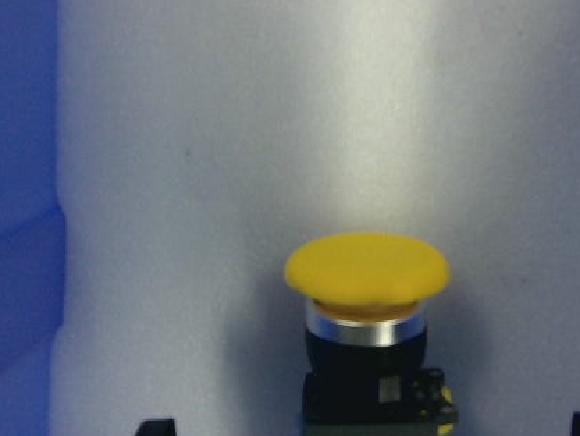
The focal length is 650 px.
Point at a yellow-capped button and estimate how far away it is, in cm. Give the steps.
Location: (362, 275)
Endpoints: (285, 276), (448, 276)
Span in pixels = 448 − 285 = 163 px
Actual span ≈ 4.3 cm
Depth = focal length × actual span / span in pixels = 650 × 4.3 / 163 = 17.1 cm
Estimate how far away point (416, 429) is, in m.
0.154
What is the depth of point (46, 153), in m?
0.170
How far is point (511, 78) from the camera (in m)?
0.174
